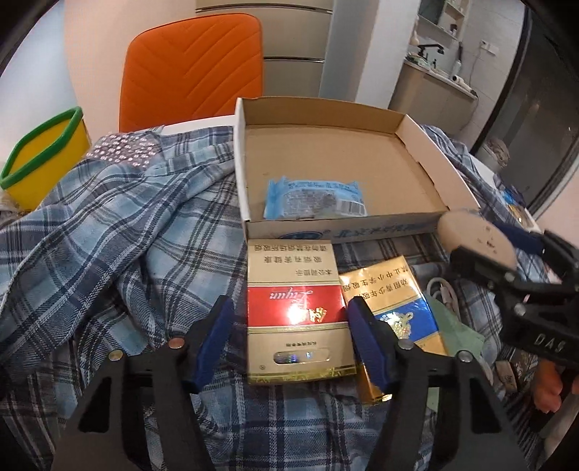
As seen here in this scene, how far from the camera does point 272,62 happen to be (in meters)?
0.668

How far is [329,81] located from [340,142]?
1276 millimetres

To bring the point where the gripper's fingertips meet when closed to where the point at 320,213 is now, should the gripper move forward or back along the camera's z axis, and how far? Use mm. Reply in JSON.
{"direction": "forward", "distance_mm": 22}

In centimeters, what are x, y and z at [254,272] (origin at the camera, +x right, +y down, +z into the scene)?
(-1.9, 1.8, 12.6)

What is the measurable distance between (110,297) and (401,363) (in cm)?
16.7

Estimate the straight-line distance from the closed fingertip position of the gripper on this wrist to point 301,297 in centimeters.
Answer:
1.4

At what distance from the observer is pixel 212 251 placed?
0.161 meters

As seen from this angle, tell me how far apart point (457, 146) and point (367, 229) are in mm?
342

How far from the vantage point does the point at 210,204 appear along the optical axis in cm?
18.6

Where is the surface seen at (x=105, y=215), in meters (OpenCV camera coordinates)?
(-0.142, -0.021, 0.129)

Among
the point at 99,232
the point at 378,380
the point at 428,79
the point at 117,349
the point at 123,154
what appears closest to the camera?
the point at 378,380

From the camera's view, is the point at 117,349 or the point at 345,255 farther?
the point at 345,255

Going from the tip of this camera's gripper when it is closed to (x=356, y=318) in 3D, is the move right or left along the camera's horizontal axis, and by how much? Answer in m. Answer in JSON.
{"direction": "right", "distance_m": 0.034}

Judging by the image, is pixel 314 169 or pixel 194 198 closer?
pixel 194 198

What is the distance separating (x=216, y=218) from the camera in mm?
178

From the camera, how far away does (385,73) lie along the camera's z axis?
826 millimetres

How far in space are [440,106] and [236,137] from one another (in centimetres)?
157.6

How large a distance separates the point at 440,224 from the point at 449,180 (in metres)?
0.117

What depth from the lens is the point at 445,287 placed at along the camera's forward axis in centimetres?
15.2

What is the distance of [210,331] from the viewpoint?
0.082 meters

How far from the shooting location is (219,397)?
0.338ft

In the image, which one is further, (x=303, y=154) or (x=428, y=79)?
(x=428, y=79)

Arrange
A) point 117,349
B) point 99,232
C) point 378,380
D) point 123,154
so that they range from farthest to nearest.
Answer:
point 123,154 > point 99,232 > point 117,349 > point 378,380

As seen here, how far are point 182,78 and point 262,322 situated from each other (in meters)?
0.524

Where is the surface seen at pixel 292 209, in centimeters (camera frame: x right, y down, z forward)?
(0.3, -2.2, 14.8)

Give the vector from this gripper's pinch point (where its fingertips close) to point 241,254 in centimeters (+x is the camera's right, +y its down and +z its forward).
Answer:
(-3.4, -2.5, 3.2)

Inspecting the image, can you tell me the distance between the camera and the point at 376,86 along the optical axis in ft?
2.934
